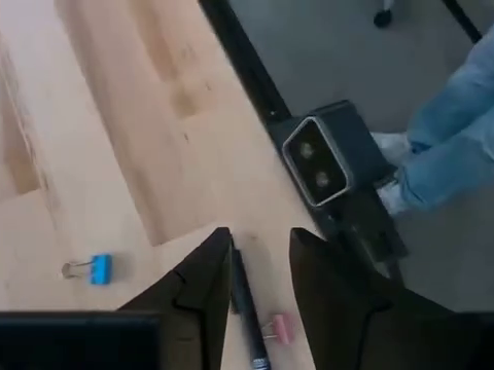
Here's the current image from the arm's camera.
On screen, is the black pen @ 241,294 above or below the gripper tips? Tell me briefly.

The black pen @ 241,294 appears below the gripper tips in the shot.

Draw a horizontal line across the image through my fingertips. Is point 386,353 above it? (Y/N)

N.

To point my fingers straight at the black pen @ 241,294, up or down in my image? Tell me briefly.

Go down to aim at the black pen @ 241,294.

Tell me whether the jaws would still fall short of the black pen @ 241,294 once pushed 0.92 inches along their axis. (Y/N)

Y

